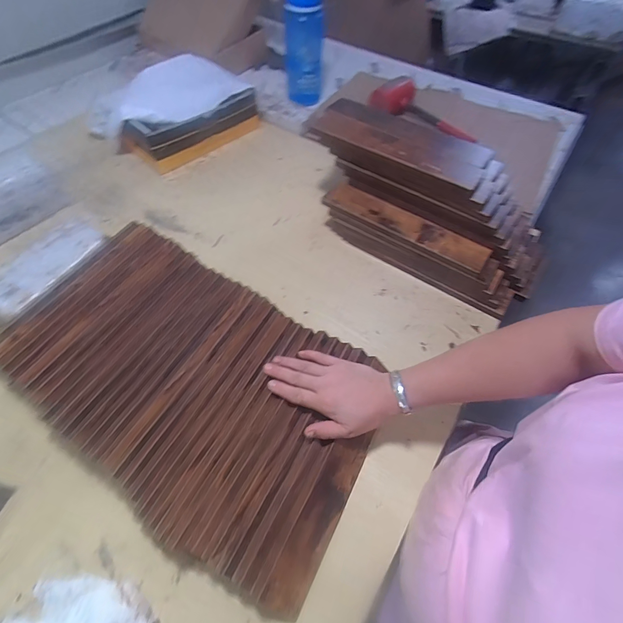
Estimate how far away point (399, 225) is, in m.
0.614
